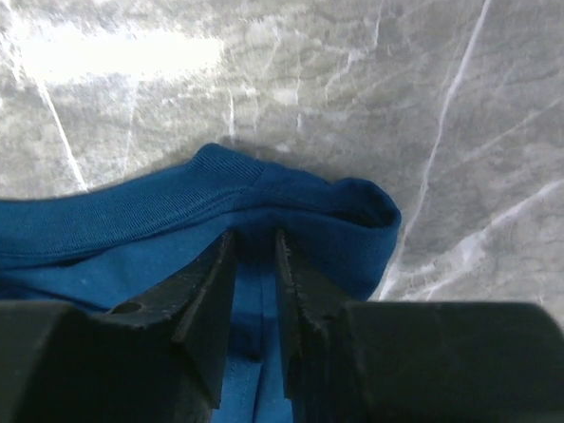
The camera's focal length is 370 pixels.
Euclidean distance, fingertips → the blue cloth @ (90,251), in m? Tell me briefly. Answer: Something like 0.069 m.
